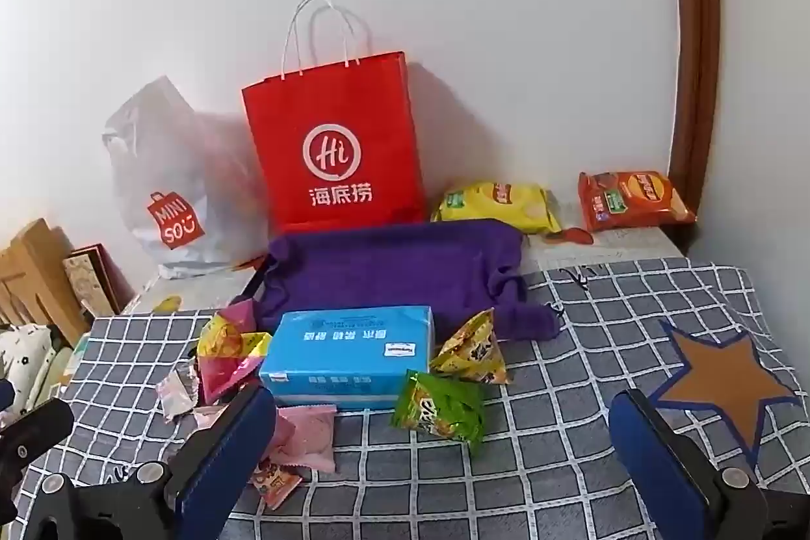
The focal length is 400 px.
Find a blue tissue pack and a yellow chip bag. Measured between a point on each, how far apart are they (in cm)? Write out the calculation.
Blue tissue pack: pixel (348, 359), depth ≈ 33.2 cm
Yellow chip bag: pixel (522, 206), depth ≈ 59.2 cm
Offset in the image plane ≈ 26.7 cm
Depth offset = 59.2 - 33.2 = 26.0 cm
Total distance = √(offset in the image plane² + depth offset²) = √(26.7² + 26.0²) = 37.3 cm
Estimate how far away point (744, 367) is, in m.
0.33
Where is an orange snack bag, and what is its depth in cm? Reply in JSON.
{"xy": [630, 197], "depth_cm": 58.8}
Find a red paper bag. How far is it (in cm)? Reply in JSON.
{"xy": [334, 133], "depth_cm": 50.6}
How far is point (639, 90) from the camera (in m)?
0.56
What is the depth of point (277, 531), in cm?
24.4
